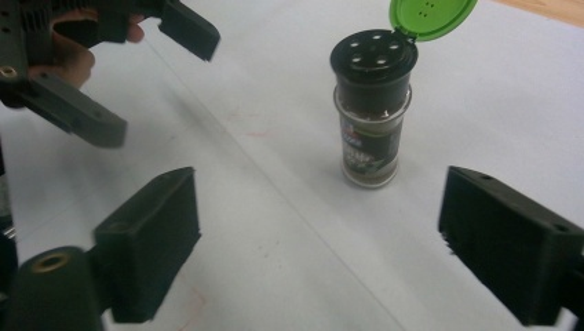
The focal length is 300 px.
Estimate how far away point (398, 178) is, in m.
0.220
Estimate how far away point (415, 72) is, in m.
0.275
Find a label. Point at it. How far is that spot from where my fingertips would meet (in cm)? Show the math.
Where the fingertips would meet: pixel (315, 182), depth ≈ 11.2 cm
Label: pixel (369, 151), depth ≈ 18.1 cm
Ahead = object depth - fingertip depth = 18.1 - 11.2 = 6.9 cm
Right of the fingertips ≈ 3.8 cm
Down from the fingertips ≈ -1.5 cm
Straight-line distance = sqrt(ahead^2 + right^2 + down^2) = sqrt(6.9^2 + 3.8^2 + (-1.5)^2) = 8.0 cm
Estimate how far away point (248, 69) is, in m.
0.322
